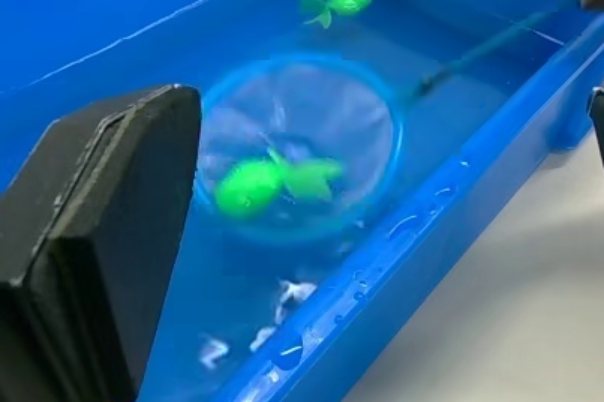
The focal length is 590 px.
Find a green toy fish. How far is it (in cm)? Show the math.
Position in the image: (254, 183)
Endpoints: (213, 193), (340, 165)
Span in pixels = √((340 - 213)² + (193 - 165)²) = 130 px
Actual span ≈ 4.6 cm
Distance from the camera = focal length · actual span / span in pixels = 590 · 4.6 / 130 = 20.9 cm
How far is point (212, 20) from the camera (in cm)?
30.2
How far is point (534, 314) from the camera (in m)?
0.200
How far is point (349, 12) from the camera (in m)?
0.321
